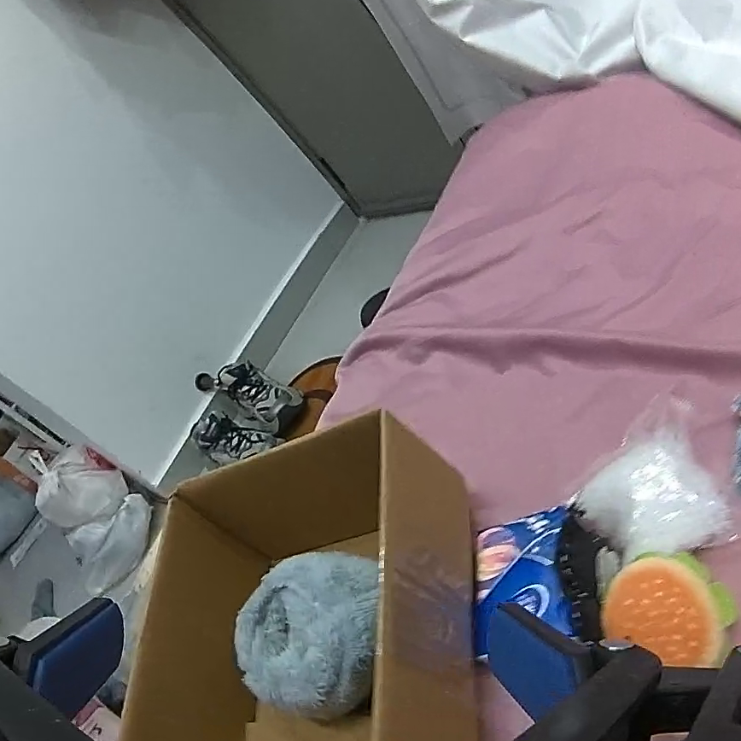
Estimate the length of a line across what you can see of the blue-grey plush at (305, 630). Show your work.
Physical size ≈ 7.7 cm
Endpoints: (298, 714), (313, 552)
Apparent size = √((313 − 298)² + (714 − 552)²) = 163 px
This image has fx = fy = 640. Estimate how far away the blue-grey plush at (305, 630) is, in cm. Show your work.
Distance from the camera = focal length × physical size / apparent size = 640 × 7.7 / 163 = 30.2 cm
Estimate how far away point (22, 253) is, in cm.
110.7
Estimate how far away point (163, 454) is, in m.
1.369
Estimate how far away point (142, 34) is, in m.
1.159
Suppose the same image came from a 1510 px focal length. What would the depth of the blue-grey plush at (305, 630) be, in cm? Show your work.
Distance from the camera = focal length × physical size / apparent size = 1510 × 7.7 / 163 = 71.3 cm
